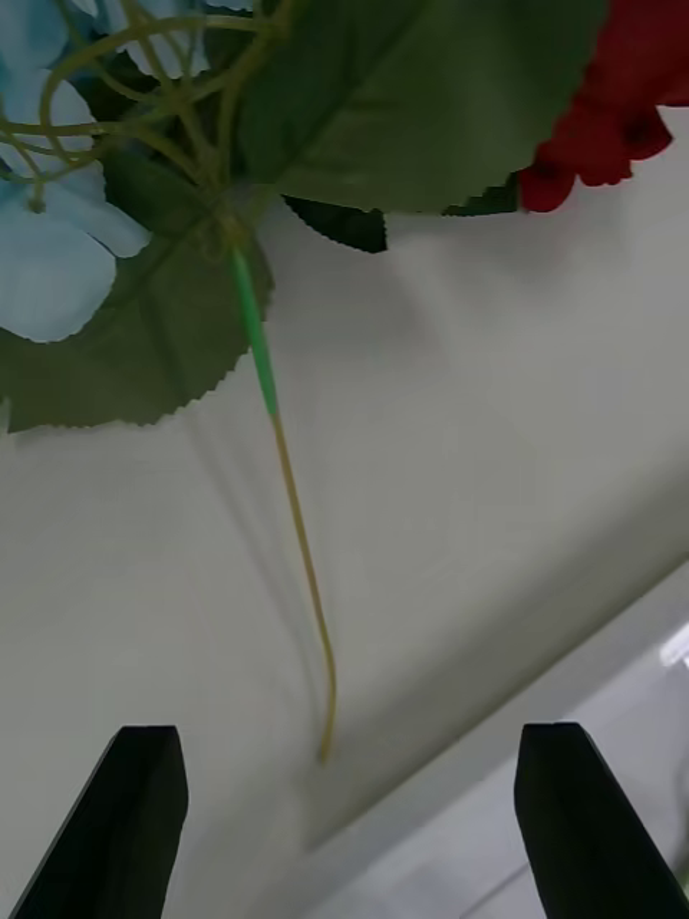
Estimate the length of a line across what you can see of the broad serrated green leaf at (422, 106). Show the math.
Actual size ≈ 8.3 cm
Opposite edges: (244, 106), (566, 106)
Size in the image = 566 - 244 = 322 px
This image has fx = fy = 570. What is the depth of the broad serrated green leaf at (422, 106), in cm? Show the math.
Depth = focal length · actual size / size in the image = 570 · 8.3 / 322 = 14.7 cm
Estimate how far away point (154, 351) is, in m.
0.196
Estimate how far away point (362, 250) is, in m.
0.207
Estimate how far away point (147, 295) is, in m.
0.188
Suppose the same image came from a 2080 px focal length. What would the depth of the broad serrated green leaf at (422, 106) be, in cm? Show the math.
Depth = focal length · actual size / size in the image = 2080 · 8.3 / 322 = 53.6 cm
